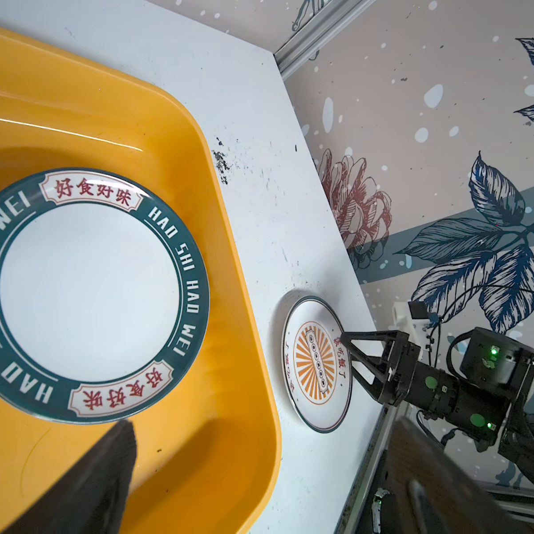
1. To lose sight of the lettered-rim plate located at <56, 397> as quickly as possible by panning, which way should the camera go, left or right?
Right
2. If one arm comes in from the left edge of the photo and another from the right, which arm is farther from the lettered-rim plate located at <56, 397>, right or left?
Right
